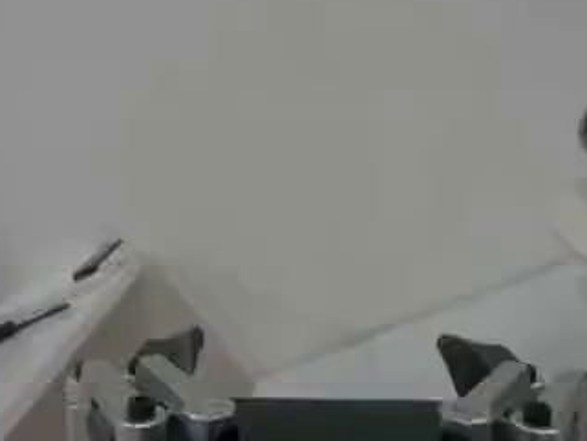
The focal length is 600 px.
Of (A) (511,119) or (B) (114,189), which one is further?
(B) (114,189)

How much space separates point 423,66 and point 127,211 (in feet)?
1.26

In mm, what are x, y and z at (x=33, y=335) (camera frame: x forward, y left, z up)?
(610, 261, -115)

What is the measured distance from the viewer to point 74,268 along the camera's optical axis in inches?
28.39

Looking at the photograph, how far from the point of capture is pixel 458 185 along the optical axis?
661 mm

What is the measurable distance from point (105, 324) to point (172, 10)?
407mm

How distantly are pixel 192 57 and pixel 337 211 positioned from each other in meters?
0.24

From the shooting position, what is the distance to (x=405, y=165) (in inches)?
26.10

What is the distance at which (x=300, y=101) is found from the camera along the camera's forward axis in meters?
0.66

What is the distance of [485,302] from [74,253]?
19.68 inches

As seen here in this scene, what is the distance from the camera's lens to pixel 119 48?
0.67 meters

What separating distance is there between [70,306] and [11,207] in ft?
0.65

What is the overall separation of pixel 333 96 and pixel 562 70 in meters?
0.23

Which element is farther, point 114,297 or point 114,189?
point 114,189

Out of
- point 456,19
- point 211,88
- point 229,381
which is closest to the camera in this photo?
point 456,19

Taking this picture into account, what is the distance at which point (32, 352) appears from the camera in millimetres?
567

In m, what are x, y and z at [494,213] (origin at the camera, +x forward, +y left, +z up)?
(0.664, -0.222, 0.009)

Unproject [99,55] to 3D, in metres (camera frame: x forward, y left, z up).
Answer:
(0.677, 0.220, 0.188)

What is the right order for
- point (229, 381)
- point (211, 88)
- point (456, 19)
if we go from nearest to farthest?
point (456, 19) < point (211, 88) < point (229, 381)

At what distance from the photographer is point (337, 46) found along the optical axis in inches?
24.85

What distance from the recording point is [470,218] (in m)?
0.67

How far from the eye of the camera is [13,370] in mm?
541
